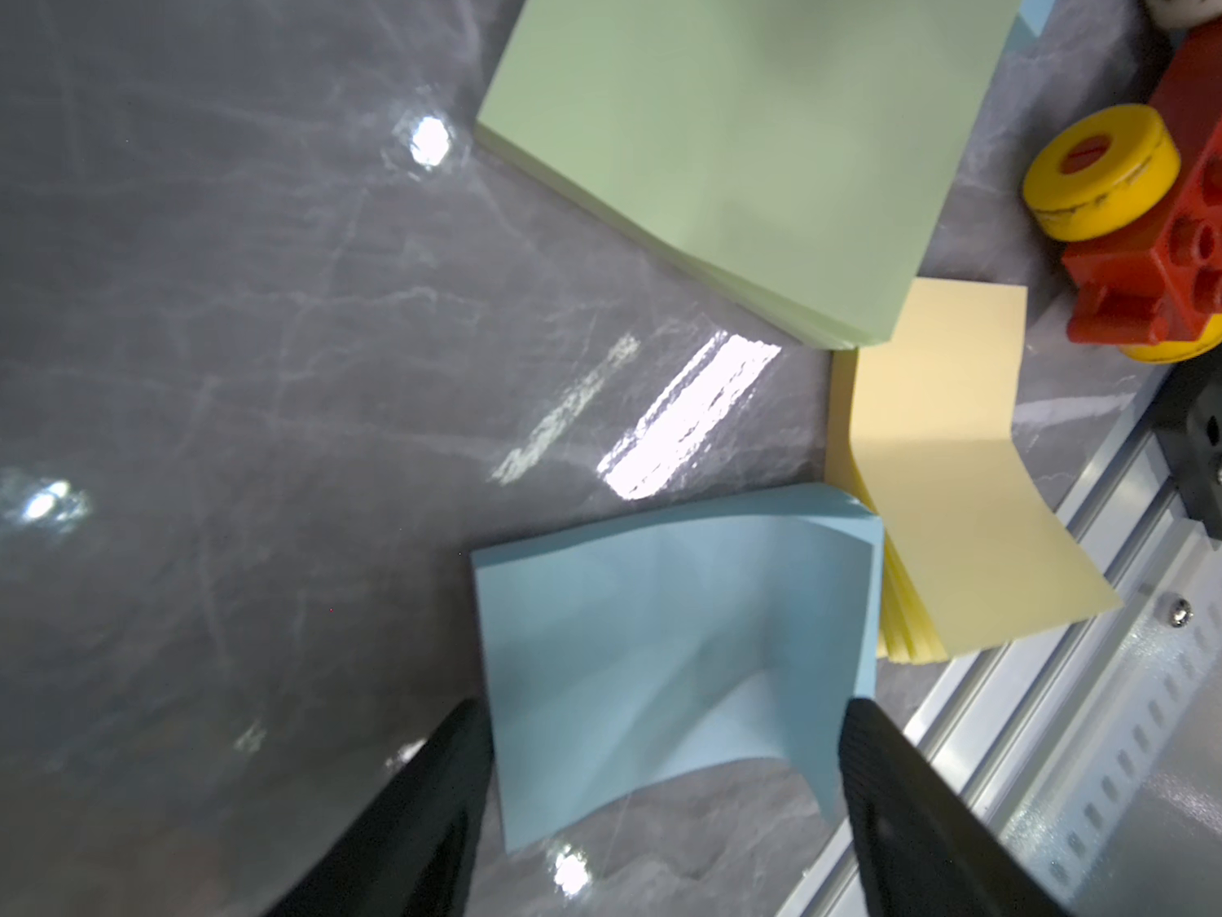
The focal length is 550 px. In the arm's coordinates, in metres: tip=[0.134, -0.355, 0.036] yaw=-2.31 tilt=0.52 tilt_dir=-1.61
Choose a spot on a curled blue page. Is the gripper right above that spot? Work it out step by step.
Curled blue page: pixel (668, 617)
Spot straight below the gripper: (645, 688)
Offset right in the picture ≈ 0.005 m
Offset up in the picture ≈ 0.013 m
Picture right, in the arm's axes = (cos(yaw), sin(yaw)) = (cos(-2.31), sin(-2.31)) = (-0.674, -0.739)
Picture up, in the arm's axes = (-sin(yaw), cos(yaw)) = (0.739, -0.674)
Move = offset right × picture right + offset up × picture up = 0.005 × (-0.674, -0.739) + 0.013 × (0.739, -0.674) = (0.006, -0.012) m
Goal = tip + move = (0.134, -0.355) + (0.006, -0.012) = (0.140, -0.367) m
Length of the move = √(0.006² + (-0.012)²) = 0.013 m
Lined up (within 0.02 m)? 0.013 < 0.02, so yes
